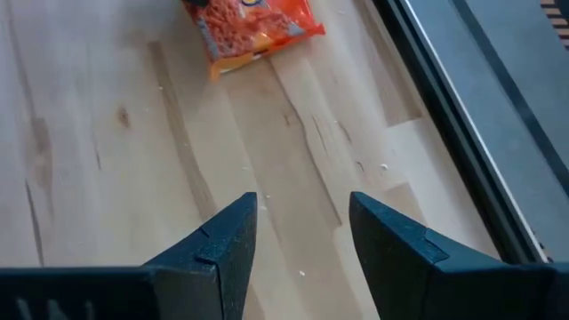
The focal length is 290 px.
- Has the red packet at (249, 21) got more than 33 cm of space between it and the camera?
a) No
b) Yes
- a) No
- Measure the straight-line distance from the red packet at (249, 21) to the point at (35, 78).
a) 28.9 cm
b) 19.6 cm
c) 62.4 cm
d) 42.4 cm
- b) 19.6 cm
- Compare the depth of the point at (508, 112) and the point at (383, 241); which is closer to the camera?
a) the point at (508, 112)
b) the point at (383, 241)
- b) the point at (383, 241)
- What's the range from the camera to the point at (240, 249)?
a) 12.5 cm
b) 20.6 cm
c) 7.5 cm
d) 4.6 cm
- c) 7.5 cm
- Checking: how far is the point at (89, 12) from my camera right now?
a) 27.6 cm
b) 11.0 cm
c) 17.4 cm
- a) 27.6 cm
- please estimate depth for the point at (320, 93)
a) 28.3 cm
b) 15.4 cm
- a) 28.3 cm
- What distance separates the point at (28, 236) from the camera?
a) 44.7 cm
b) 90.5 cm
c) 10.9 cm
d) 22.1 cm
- d) 22.1 cm
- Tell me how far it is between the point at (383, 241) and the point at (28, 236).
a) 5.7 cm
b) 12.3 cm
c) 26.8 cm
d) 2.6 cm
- c) 26.8 cm
